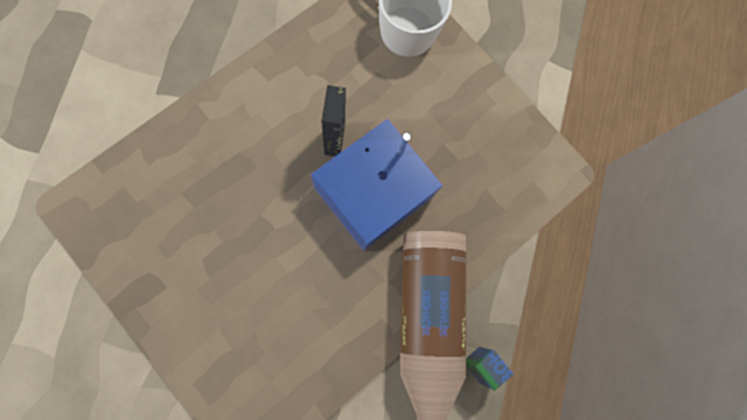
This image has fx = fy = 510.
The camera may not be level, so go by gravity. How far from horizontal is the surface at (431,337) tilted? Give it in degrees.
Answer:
14
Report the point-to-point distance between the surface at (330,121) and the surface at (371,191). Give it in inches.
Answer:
3.0
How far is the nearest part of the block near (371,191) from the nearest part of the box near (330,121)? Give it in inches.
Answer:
0.3
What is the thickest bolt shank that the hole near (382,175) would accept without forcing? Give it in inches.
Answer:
0.4
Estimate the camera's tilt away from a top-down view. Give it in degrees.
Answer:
12
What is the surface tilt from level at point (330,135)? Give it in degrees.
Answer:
90
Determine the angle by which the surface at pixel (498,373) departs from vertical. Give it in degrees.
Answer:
90
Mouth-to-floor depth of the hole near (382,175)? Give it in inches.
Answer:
0.2
